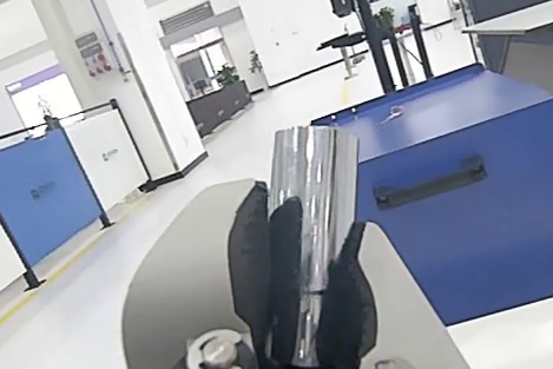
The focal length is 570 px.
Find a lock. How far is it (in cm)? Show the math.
Pixel: (311, 172)
Edges: (304, 364), (314, 125)
Size in the image = √((314 − 304)² + (364 − 125)²) = 239 px
Actual size ≈ 5.2 cm
Distance from the camera = focal length × actual size / size in the image = 570 × 5.2 / 239 = 12.4 cm
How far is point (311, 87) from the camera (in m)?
6.949
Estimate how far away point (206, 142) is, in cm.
793.0
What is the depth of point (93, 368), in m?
2.543
